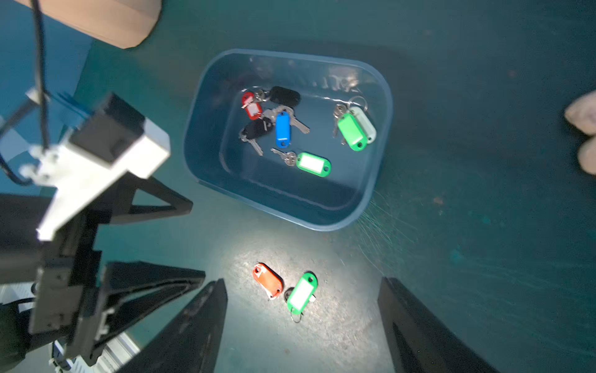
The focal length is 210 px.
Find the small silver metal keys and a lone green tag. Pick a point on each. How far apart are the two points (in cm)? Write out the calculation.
Small silver metal keys: pixel (300, 126), depth ≈ 29.5 cm
Lone green tag: pixel (313, 165), depth ≈ 27.8 cm
Difference across the image ≈ 5.4 cm
Depth difference = 29.5 - 27.8 = 1.7 cm
Total distance = √(difference across the image² + depth difference²) = √(5.4² + 1.7²) = 5.7 cm
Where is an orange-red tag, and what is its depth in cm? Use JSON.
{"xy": [267, 280], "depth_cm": 28.4}
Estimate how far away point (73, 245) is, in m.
0.15
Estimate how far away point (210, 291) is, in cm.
8.4
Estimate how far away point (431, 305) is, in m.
0.22
